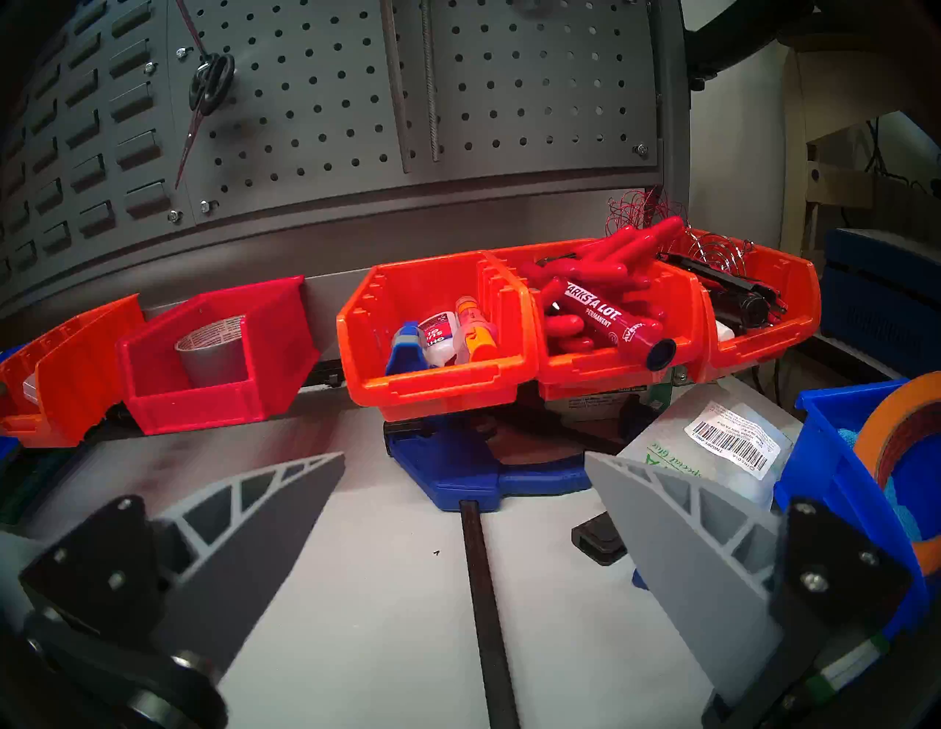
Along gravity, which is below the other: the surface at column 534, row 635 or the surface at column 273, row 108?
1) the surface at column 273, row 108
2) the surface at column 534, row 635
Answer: 2)
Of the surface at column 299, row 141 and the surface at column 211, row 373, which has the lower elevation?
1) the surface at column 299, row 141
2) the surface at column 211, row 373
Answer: 2)
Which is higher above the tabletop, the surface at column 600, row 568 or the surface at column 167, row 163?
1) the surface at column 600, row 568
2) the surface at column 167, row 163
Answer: 2)
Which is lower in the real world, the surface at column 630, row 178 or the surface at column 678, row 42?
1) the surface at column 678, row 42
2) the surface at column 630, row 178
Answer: 2)
